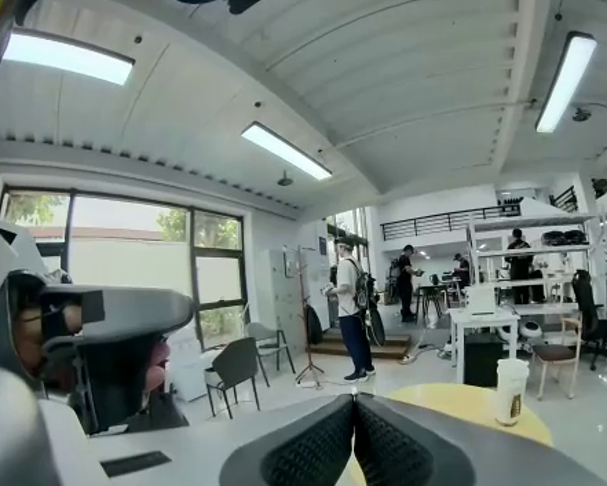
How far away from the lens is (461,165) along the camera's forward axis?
2706mm

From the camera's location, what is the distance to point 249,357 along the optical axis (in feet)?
5.747

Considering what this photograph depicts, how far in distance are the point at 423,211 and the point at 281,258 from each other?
415.5cm

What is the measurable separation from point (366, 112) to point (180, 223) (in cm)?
299.5

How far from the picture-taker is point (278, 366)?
2.840 meters

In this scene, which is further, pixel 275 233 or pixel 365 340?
pixel 275 233

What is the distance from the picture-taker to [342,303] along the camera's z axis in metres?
2.239

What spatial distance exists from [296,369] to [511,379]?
9.802 ft

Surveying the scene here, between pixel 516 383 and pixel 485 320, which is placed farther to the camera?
pixel 485 320

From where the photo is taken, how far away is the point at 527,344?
53.89 inches

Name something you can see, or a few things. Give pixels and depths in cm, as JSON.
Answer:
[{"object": "cup", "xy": [511, 391], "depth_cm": 25.8}, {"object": "table", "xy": [467, 406], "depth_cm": 39.0}]

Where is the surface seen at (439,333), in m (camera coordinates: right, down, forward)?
(2.236, 1.460, 2.707)

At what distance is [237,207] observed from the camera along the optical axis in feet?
11.900

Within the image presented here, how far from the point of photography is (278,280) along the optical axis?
3470 mm

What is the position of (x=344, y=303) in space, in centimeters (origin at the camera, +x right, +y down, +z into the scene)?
(44.9, 67.2, 221.2)

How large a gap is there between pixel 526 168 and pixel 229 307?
549.5cm

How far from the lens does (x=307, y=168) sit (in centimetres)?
245.6
